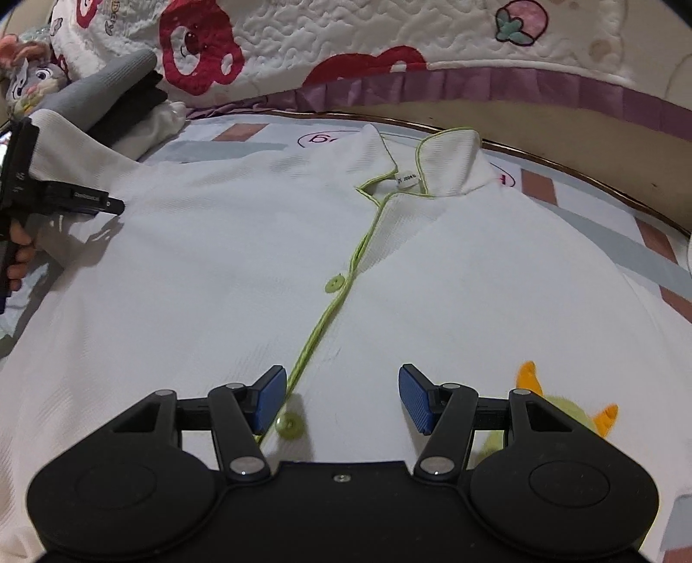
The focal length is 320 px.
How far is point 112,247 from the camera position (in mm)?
272

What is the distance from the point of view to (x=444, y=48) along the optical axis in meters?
0.30

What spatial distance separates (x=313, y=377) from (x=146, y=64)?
0.53 meters

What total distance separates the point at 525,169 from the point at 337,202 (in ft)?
0.84

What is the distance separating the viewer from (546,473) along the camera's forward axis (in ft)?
0.16

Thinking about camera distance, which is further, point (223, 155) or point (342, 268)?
point (223, 155)

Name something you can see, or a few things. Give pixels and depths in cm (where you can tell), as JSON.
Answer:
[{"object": "plush toy", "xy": [30, 82]}, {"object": "white waffle-knit shirt", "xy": [242, 269], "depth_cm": 23.9}]

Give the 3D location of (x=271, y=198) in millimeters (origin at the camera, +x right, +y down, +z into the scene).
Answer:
(-66, -95, 288)

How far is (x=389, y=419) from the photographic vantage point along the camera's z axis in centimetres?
16.9

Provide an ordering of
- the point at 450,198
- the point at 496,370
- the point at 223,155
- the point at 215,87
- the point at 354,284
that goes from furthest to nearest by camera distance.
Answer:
1. the point at 215,87
2. the point at 223,155
3. the point at 450,198
4. the point at 354,284
5. the point at 496,370

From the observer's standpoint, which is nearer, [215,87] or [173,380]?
[173,380]

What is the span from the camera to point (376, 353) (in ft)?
0.64

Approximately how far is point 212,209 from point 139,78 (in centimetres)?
33.2

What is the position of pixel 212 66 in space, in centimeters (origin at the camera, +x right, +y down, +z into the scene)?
(-23.4, -42.4, 43.8)

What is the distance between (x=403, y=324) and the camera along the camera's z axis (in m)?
0.21

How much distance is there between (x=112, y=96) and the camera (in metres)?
0.32

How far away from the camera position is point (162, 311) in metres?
0.22

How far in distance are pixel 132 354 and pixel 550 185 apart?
463 millimetres
